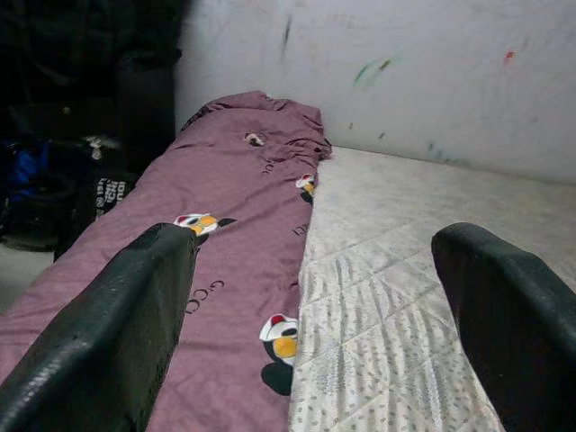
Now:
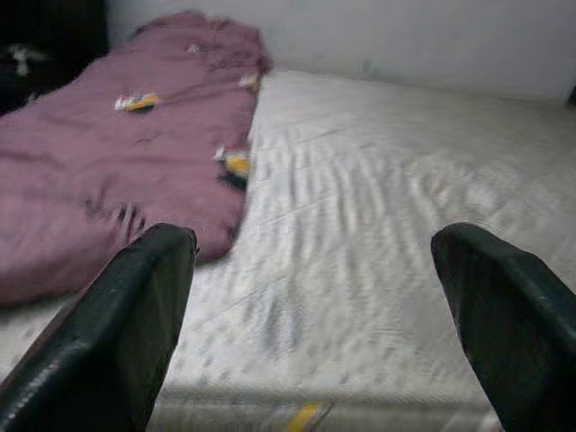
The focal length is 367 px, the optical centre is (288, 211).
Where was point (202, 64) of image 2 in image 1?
[260, 157]
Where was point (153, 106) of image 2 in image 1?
[207, 236]
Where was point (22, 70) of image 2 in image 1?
[97, 155]
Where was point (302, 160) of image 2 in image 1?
[355, 323]
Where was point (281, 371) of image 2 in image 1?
out of view
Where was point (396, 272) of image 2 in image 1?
out of view
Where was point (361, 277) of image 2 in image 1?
out of view
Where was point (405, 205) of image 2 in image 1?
[471, 416]
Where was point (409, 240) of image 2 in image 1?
out of view
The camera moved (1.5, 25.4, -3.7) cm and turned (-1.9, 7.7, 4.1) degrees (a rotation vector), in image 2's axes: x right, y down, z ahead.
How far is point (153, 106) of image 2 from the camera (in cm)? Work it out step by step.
In image 1: (207, 236)
Lens distortion: small
Without the rotation = (207, 236) rotated by (1.9, -7.7, -4.1) degrees = (155, 232)
Shift in y = 232 - 106 = 126 px
Pixels from centre = 232 - 211 = 21 px
Depth = (focal length × move down - pixels from centre × move ahead) / shift = (367 × 25.4 - 21 × (-3.7)) / 126 = (9321.8 - (-77.7)) / 126 = 9399.5 / 126 = 74.6 cm
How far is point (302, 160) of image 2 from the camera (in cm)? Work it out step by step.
In image 1: (355, 323)
Lens distortion: small
Without the rotation = (355, 323) rotated by (1.9, -7.7, -4.1) degrees = (312, 305)
Shift in y = 305 - 160 = 145 px
Pixels from centre = 305 - 211 = 94 px
Depth = (focal length × move down - pixels from centre × move ahead) / shift = (367 × 25.4 - 94 × (-3.7)) / 145 = (9321.8 - (-347.8)) / 145 = 9669.6 / 145 = 66.7 cm
